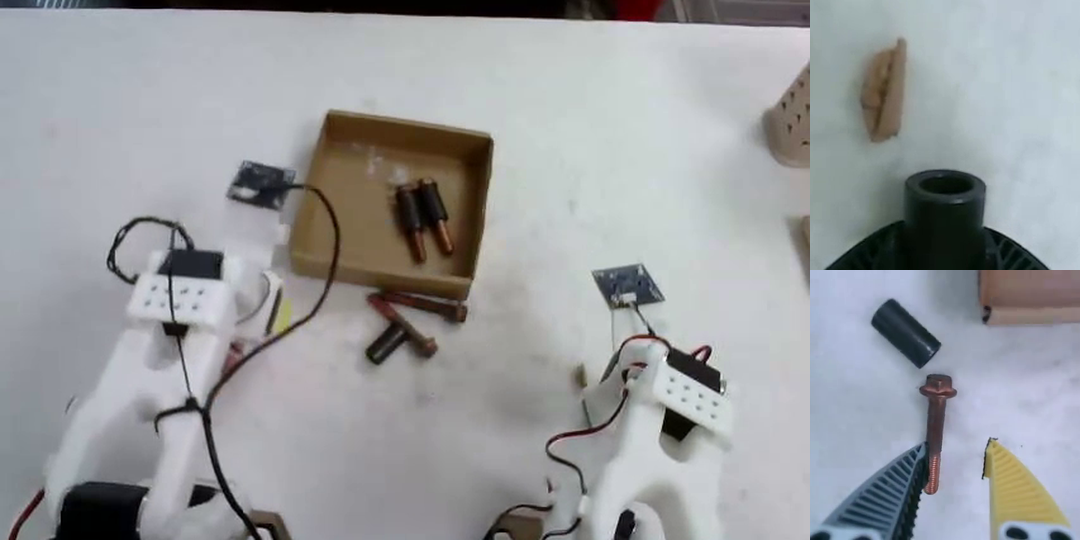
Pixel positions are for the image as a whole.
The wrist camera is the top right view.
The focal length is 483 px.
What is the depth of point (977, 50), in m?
0.109
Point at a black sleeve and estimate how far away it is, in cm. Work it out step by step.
Pixel: (944, 202)
Opposite edges: (903, 249), (983, 251)
Apparent span = sqrt((983 - 903)**2 + (251 - 249)**2) = 80 px
Physical span ~ 1.9 cm
Depth = focal length * physical span / apparent span = 483 * 1.9 / 80 = 11.5 cm
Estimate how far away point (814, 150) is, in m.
0.115
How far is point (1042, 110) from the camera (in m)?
0.114
